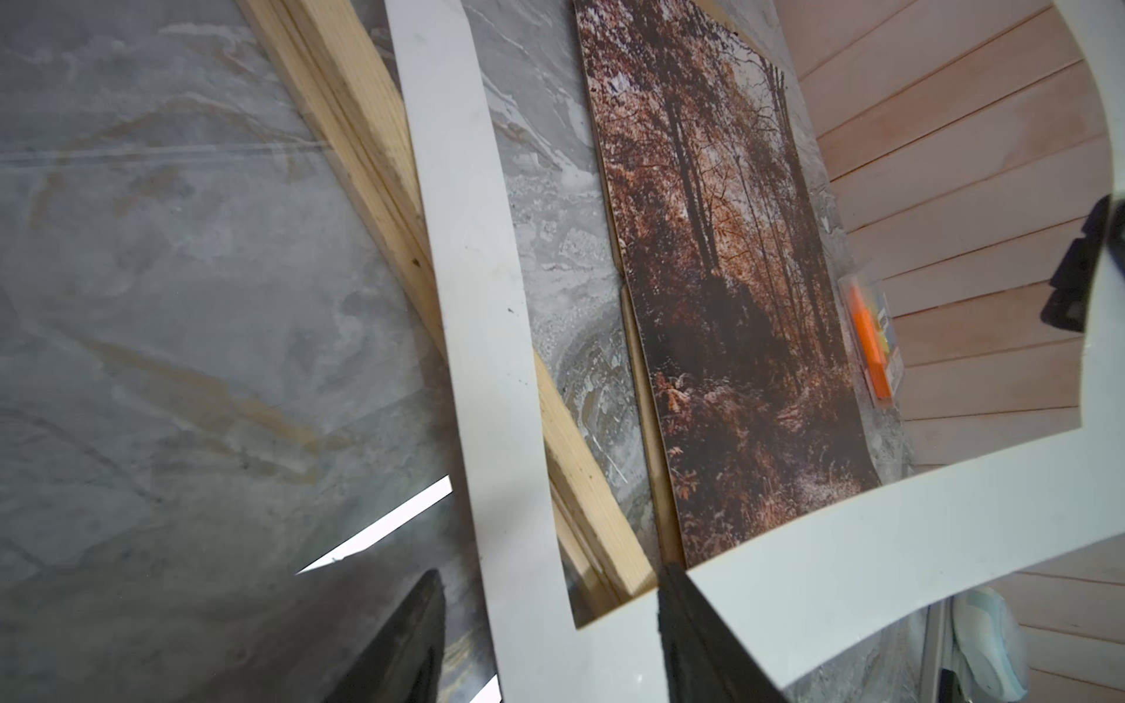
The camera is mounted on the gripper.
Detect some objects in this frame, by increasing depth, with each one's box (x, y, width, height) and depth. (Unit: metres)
- wooden strip: [240, 0, 414, 597]; 0.110 m
- wooden strip: [621, 286, 64, 280]; 0.176 m
- autumn forest picture: [575, 0, 303, 566]; 0.249 m
- wooden strip: [802, 0, 247, 136]; 0.426 m
- wooden strip: [894, 282, 184, 85]; 0.455 m
- wooden strip: [882, 220, 202, 97]; 0.475 m
- wooden strip: [817, 8, 264, 171]; 0.507 m
- wooden strip: [904, 408, 176, 56]; 0.525 m

